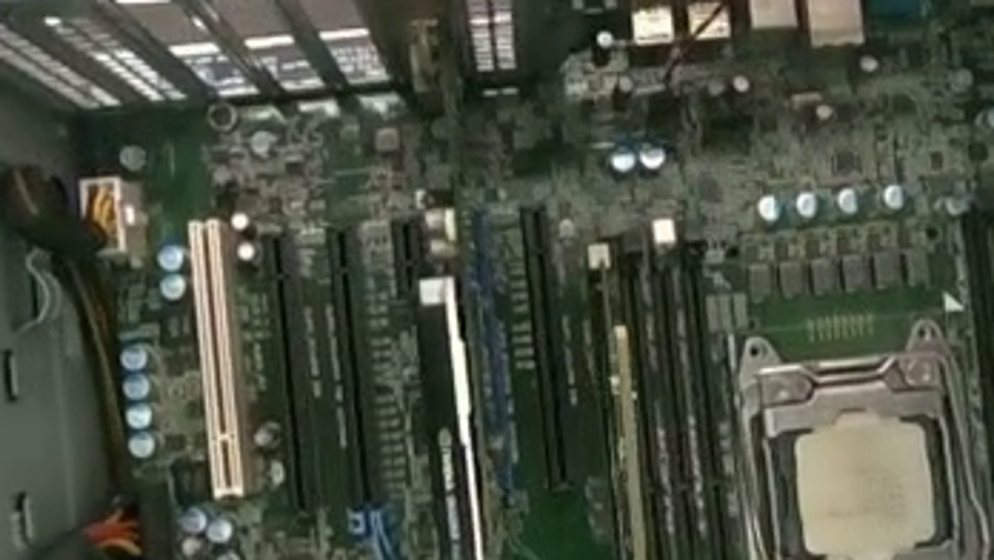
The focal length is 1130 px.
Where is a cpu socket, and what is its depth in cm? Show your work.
Location: (861, 495)
Edge pixels: (743, 498), (974, 475)
Apparent size = √((974 − 743)² + (498 − 475)²) = 232 px
Real size ≈ 7.6 cm
Distance = focal length × real size ÷ apparent size = 1130 × 7.6 ÷ 232 = 37.0 cm
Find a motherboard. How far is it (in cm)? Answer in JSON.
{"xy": [664, 378], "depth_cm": 36.4}
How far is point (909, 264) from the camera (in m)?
0.365
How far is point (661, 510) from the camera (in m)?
0.358
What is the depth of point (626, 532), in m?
0.354
